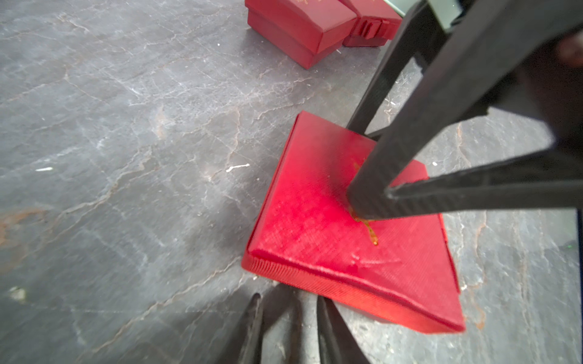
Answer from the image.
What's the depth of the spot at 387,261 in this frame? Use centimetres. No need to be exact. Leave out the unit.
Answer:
8
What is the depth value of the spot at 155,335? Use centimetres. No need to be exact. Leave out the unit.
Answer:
8
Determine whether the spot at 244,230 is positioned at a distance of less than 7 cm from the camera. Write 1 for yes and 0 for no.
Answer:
0
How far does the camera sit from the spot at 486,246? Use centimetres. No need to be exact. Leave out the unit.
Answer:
17
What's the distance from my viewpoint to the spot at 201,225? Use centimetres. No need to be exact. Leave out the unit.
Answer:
11
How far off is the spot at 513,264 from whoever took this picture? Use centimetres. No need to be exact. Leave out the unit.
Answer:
17
